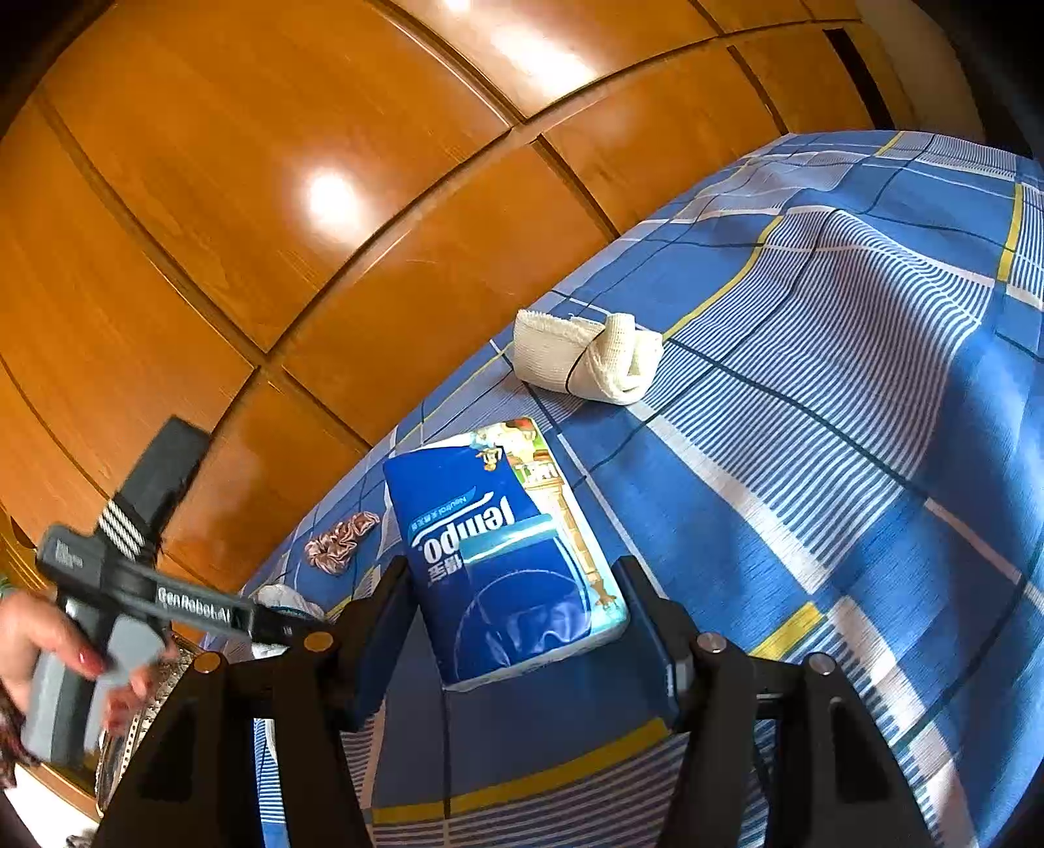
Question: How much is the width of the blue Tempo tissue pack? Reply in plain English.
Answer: Probably around 2.0in.

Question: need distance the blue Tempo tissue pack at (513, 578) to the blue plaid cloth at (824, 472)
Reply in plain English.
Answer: Looks like 3.9in.

